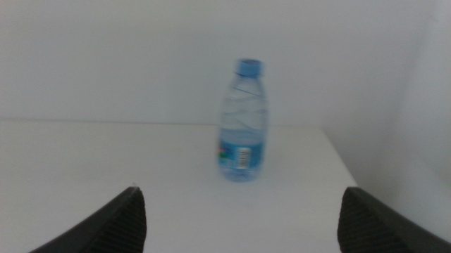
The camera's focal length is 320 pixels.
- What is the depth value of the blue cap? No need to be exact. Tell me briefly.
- Close to 38 centimeters.
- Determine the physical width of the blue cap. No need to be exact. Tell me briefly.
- 3 centimeters wide.
